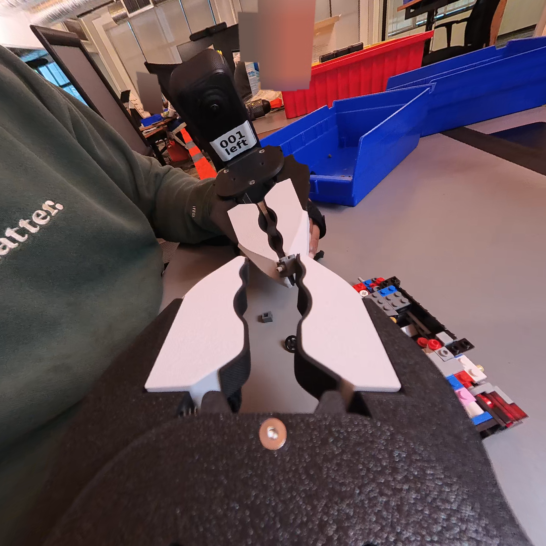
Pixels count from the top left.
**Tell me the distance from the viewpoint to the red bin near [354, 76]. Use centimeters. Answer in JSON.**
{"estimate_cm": 66}

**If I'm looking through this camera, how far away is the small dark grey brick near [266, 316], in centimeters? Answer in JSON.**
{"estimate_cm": 24}

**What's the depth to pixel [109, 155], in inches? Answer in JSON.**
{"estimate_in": 12}

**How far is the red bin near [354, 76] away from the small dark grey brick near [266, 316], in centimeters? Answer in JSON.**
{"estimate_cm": 78}

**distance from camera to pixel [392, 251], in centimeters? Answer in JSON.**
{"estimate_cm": 27}

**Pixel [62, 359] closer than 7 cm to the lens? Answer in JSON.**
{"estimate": false}

